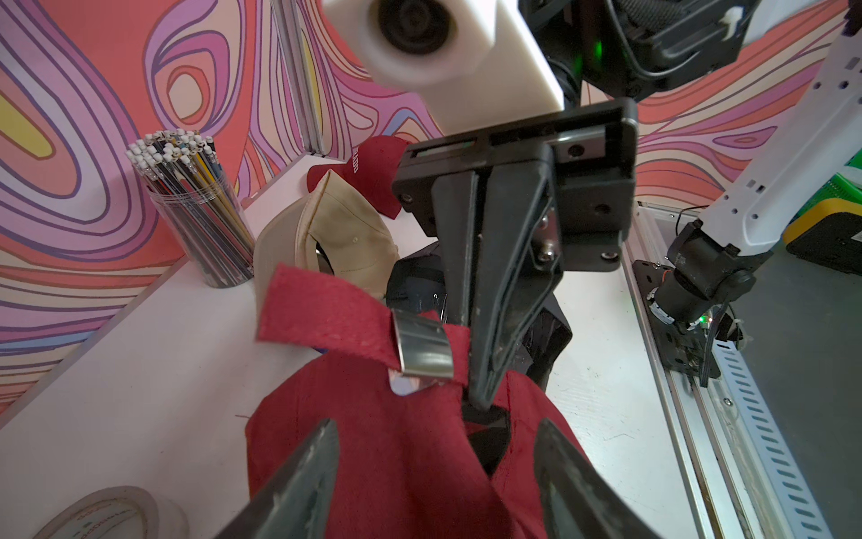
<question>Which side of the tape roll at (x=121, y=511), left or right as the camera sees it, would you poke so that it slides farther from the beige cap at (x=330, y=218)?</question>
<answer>right</answer>
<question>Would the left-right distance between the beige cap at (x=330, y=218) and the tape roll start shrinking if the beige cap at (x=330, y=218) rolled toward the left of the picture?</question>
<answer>yes</answer>
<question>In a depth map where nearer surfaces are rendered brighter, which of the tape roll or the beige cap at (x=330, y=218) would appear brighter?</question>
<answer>the tape roll</answer>
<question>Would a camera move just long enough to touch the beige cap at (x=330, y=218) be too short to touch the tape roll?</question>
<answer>no</answer>
